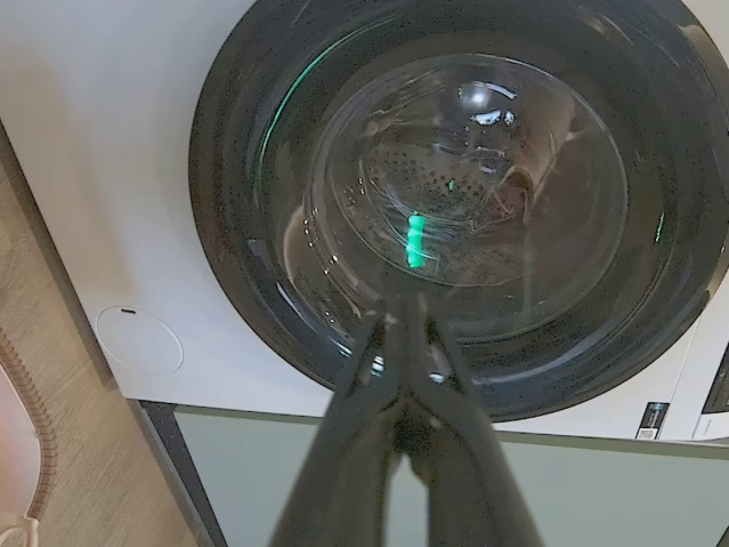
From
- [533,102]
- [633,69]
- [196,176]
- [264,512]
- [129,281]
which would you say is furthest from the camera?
[264,512]

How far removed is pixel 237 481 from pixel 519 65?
29.26 inches

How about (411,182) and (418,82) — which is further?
(411,182)

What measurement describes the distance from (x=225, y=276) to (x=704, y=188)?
17.34 inches

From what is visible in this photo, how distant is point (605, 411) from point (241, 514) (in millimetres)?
622

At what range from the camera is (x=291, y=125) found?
0.48 metres

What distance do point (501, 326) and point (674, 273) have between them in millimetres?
178

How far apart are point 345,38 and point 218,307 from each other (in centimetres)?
34.5

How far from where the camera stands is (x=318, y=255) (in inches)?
22.08

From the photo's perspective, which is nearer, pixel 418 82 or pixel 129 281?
pixel 418 82

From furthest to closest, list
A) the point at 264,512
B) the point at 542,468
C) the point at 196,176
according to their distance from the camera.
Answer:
the point at 264,512 → the point at 542,468 → the point at 196,176

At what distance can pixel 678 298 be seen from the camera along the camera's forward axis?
1.623 ft

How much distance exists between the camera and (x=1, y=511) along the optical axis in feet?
1.57

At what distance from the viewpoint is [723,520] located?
72.8 centimetres

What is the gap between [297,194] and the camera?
20.68 inches

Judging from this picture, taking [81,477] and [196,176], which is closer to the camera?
[196,176]

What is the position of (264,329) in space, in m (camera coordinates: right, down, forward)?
(-0.102, 0.057, 0.593)

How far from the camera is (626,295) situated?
0.52m

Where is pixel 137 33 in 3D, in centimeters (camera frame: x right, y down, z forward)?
(-19.1, -20.3, 47.7)

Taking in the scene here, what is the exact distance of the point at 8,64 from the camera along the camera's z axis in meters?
0.53

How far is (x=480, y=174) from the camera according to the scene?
19.90 inches

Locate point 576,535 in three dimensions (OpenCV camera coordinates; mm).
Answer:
(314, 388, 817)

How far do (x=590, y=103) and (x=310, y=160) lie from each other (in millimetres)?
246
